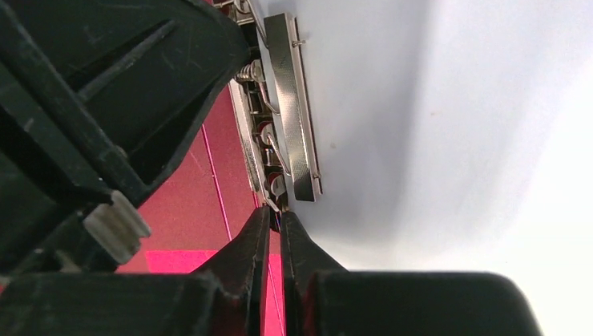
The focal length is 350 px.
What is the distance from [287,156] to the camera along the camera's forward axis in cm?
13.7

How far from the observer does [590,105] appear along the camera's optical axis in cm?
9.3

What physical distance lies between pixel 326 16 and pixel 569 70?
67 millimetres

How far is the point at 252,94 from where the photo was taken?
5.21 inches

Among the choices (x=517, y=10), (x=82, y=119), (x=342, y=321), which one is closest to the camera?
(x=342, y=321)

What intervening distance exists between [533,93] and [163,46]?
10.2 cm

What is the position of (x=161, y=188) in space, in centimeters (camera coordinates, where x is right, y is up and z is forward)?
(-6.6, -1.0, 16.5)

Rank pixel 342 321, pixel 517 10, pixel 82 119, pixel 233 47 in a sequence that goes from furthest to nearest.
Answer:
1. pixel 233 47
2. pixel 517 10
3. pixel 82 119
4. pixel 342 321

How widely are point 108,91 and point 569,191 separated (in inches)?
5.03

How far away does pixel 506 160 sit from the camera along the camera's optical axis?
0.105 meters

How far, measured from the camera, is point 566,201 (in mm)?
104

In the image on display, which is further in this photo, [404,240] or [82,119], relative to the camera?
[404,240]

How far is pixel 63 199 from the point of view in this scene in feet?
0.214

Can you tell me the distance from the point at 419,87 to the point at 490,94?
1.9 cm

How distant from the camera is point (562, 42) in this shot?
91mm

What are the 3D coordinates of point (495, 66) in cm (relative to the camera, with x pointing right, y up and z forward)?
(5.4, 2.8, 9.7)

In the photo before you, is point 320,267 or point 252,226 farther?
point 252,226

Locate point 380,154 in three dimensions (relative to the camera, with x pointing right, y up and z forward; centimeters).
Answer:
(2.8, 0.5, 11.8)

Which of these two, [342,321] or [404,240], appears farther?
[404,240]

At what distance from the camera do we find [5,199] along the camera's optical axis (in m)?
0.058

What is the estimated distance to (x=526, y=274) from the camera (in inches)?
4.33

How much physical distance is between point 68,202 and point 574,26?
0.123m
